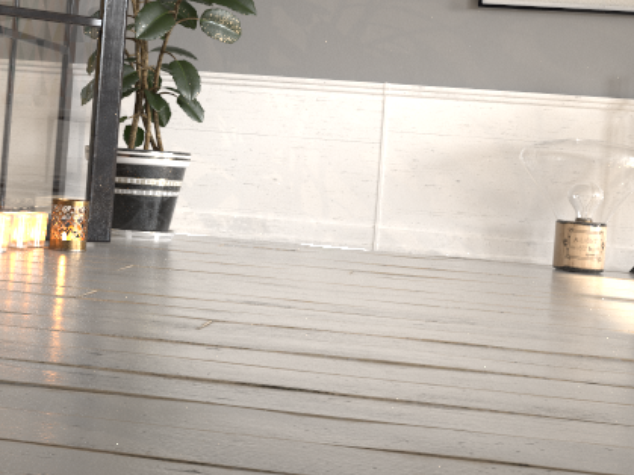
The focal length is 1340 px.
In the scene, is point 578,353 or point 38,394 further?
point 578,353

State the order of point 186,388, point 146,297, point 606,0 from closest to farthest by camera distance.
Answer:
point 186,388
point 146,297
point 606,0

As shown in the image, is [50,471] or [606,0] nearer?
[50,471]

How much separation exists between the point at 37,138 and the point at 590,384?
2.19 m

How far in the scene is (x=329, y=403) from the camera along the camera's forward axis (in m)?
1.71

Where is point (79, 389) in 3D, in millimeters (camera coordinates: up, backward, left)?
(-187, -1648, 293)

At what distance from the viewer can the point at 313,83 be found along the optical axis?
15.8 ft

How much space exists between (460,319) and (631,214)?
2.14m

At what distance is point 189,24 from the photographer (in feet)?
15.2

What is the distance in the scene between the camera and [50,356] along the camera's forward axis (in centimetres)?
186

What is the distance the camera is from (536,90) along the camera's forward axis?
4.76 meters

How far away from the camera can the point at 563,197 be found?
174 inches

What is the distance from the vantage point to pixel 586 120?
475cm

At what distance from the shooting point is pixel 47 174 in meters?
3.83

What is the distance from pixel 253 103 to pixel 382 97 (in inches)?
18.4

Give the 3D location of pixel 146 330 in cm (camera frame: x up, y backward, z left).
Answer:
(-15, -220, 28)

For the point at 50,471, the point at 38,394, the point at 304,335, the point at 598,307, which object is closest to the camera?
the point at 50,471

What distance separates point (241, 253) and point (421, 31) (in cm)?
120

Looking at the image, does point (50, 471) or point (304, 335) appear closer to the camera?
point (50, 471)

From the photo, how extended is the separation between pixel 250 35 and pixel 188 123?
39cm

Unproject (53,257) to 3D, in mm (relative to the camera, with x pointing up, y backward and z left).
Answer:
(-53, -3423, 679)

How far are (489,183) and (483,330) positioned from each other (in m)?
2.22

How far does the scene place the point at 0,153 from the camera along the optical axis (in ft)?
12.2
